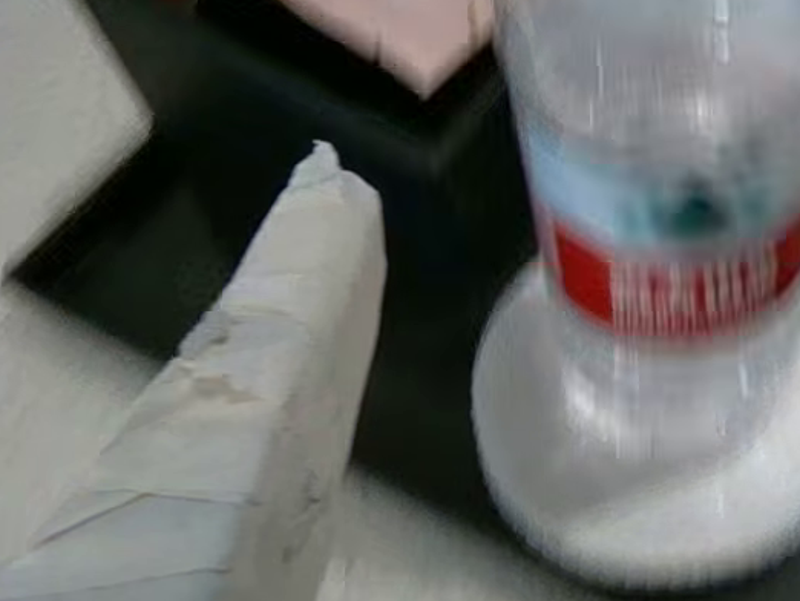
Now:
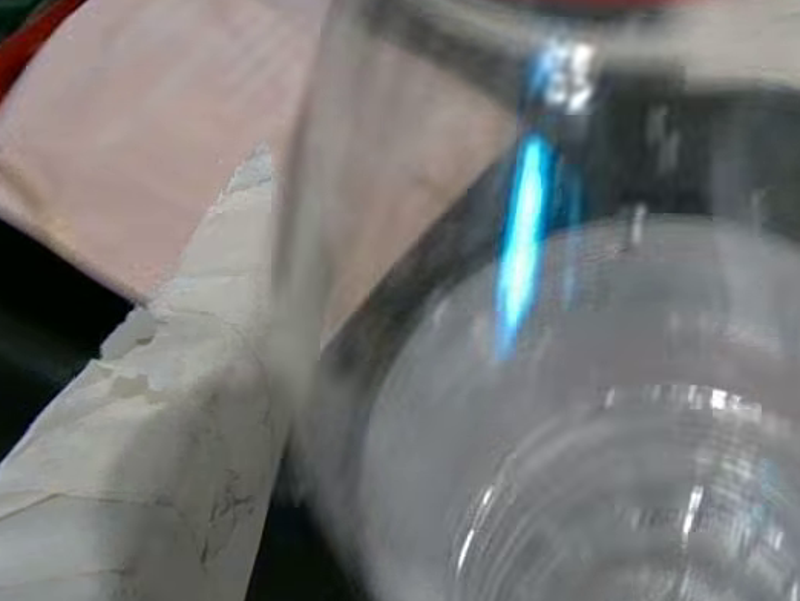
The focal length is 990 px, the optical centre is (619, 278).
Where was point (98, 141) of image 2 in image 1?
out of view
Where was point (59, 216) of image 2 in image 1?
out of view
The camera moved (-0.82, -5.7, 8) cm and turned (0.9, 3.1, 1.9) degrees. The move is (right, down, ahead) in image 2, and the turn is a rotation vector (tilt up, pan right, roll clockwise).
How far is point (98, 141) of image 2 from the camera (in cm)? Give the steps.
Same point in image 1: out of view, so can't triangulate
Estimated depth ~ 15.6 cm
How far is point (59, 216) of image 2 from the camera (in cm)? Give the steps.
Same point in image 1: out of view, so can't triangulate
Estimated depth ~ 15.2 cm
